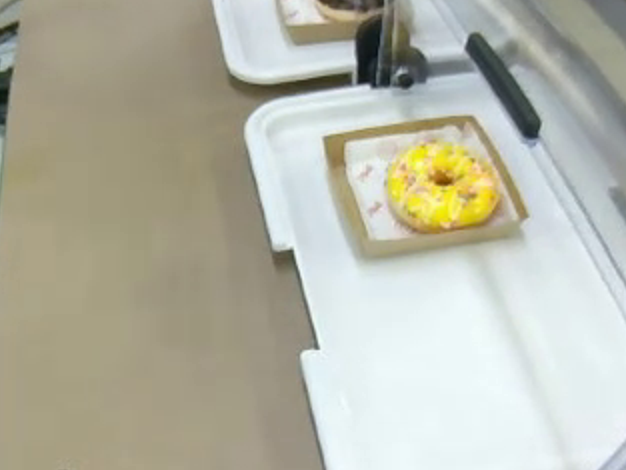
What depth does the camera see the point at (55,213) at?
25.1 inches
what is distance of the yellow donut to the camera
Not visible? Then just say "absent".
23.4 inches
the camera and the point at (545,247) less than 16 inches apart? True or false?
false
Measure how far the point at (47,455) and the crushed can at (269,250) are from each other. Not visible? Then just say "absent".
absent
